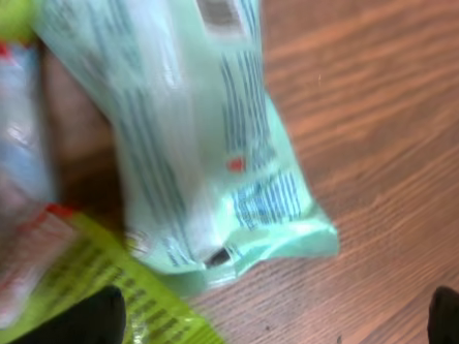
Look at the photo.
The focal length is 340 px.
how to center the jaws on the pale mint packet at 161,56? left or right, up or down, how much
0.031 m to the left; 0.064 m up.
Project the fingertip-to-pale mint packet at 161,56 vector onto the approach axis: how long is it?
0.032 m.
